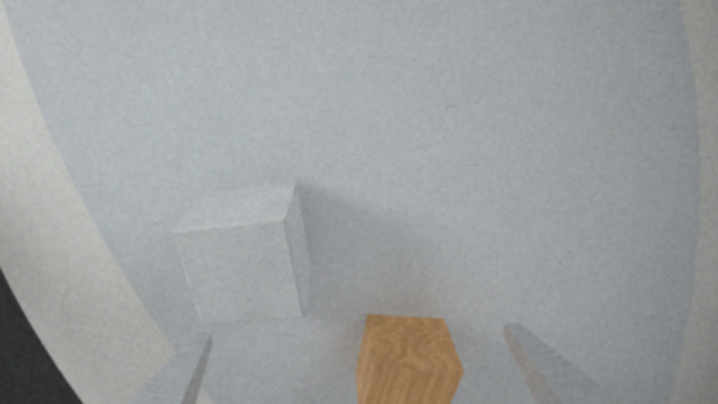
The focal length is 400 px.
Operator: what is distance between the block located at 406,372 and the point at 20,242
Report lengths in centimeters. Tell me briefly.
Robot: The distance is about 22.9 cm.
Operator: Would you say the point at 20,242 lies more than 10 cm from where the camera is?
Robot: Yes.
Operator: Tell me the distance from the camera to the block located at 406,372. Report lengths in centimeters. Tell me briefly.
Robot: Estimated at 16.6 cm.
